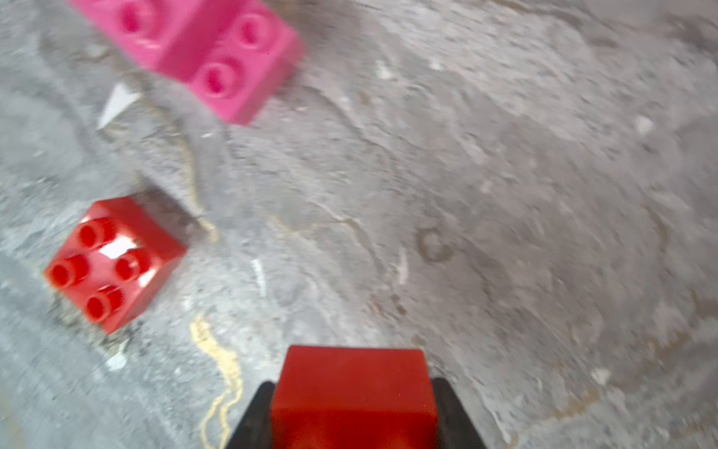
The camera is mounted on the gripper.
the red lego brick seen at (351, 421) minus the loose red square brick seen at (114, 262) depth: -6.9 cm.
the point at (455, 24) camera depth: 14.9 cm.
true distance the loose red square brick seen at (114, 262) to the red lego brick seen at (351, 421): 11.1 cm.
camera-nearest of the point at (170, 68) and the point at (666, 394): The point at (170, 68).
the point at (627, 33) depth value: 14.6 cm.
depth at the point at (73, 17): 15.6 cm.
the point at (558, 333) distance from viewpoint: 16.3 cm.
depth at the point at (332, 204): 16.1 cm.
